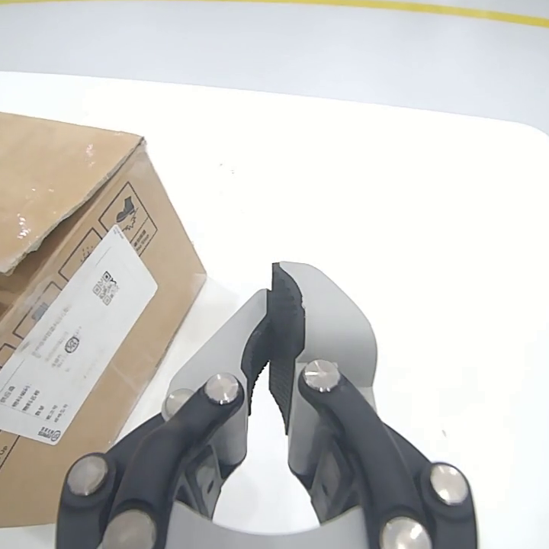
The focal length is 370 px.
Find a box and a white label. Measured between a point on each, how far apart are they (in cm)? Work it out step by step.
Box: at (0, 279), depth ≈ 18.5 cm
White label: at (33, 399), depth ≈ 20.3 cm
Gap across the image ≈ 6.7 cm
Depth gap = 20.3 − 18.5 = 1.8 cm
Total distance = √(gap across the image² + depth gap²) = √(6.7² + 1.8²) = 6.9 cm
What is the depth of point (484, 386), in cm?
28.8
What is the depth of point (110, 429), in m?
0.28
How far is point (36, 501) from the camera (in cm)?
22.4
